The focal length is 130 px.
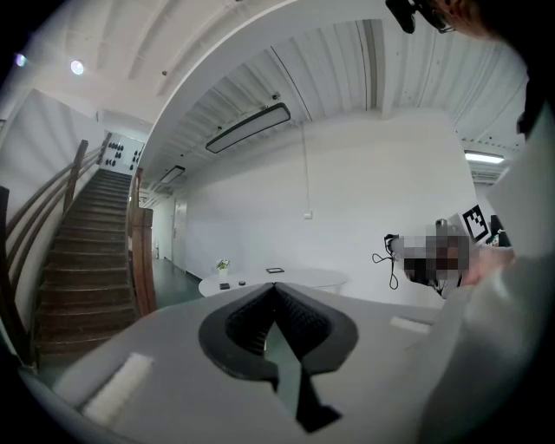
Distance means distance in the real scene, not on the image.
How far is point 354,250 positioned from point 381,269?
33.1 cm

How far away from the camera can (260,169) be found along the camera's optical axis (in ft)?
6.131

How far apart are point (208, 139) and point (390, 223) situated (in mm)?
2731

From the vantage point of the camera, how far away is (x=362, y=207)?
116.6 cm

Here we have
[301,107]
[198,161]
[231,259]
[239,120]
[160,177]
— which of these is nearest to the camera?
[301,107]

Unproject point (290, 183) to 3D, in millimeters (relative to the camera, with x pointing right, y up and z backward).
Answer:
(207, 457, -1598)

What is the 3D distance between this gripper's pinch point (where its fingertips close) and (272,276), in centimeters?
110.2

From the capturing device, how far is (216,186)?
2.401 m

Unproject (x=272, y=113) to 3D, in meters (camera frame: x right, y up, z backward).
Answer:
(-0.015, 1.019, -1.046)

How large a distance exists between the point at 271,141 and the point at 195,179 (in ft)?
7.338

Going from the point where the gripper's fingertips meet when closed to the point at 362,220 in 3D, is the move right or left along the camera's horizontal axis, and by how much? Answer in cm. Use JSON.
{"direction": "right", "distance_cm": 86.4}

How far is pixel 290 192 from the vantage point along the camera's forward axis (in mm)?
1585

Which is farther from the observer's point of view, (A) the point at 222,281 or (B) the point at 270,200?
(B) the point at 270,200

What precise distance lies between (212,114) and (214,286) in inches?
77.86

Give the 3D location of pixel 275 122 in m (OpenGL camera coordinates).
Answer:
(0.010, 1.004, -1.171)

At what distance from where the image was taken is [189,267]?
2.729 m

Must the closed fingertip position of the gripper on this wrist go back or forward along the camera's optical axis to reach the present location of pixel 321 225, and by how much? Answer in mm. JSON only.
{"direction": "forward", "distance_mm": 1255}

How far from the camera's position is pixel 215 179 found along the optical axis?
244.0cm

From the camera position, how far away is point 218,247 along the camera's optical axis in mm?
2193

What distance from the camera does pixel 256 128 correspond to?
1261mm

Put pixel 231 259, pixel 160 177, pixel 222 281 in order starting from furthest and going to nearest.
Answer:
pixel 160 177 > pixel 231 259 > pixel 222 281

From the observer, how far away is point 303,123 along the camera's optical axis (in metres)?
1.581

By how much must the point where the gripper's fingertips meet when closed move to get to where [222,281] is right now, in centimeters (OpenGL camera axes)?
(-41.0, -42.5, -81.1)

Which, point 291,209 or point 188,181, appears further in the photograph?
point 188,181

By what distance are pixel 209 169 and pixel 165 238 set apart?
324.5 centimetres

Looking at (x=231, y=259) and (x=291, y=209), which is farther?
(x=231, y=259)

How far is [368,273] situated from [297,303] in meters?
1.435
